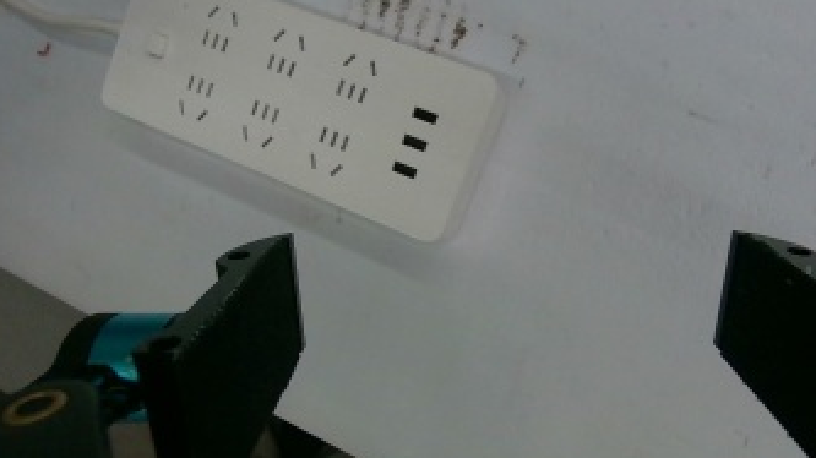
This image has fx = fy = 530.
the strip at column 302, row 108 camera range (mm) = 271
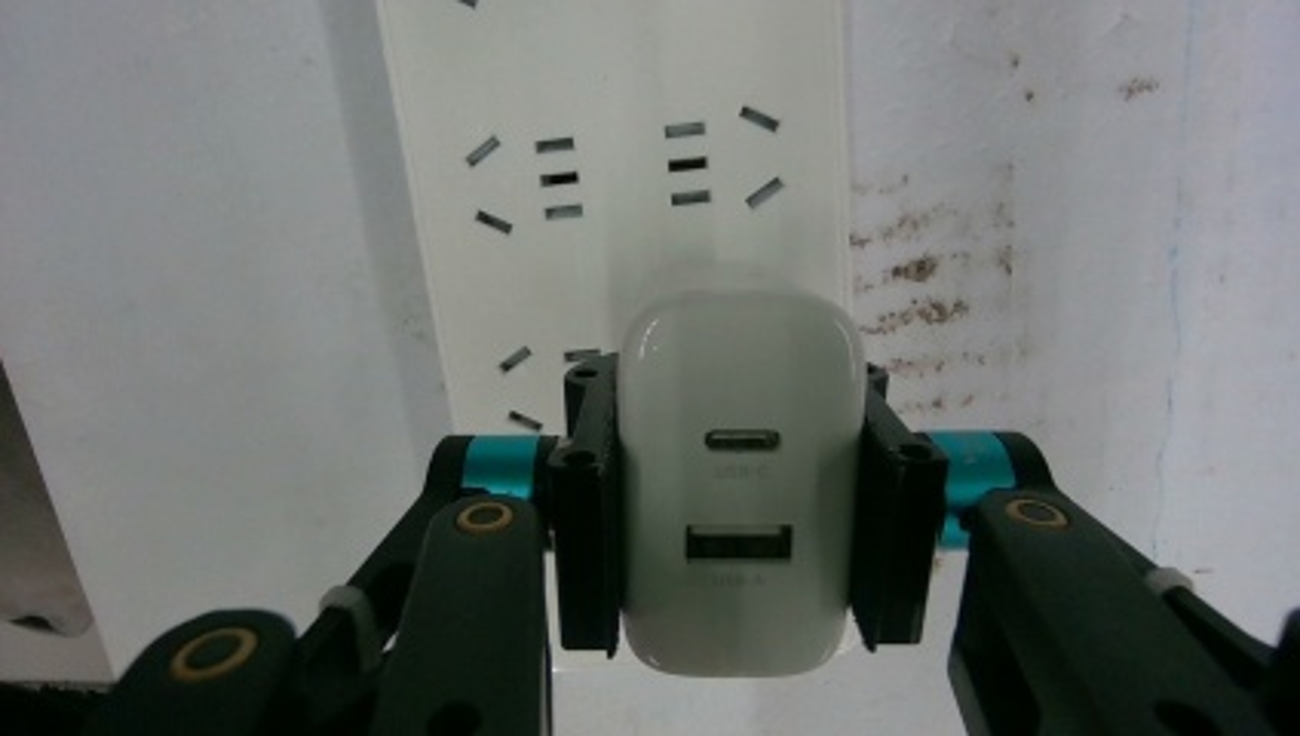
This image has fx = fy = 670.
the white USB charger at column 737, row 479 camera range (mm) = 86
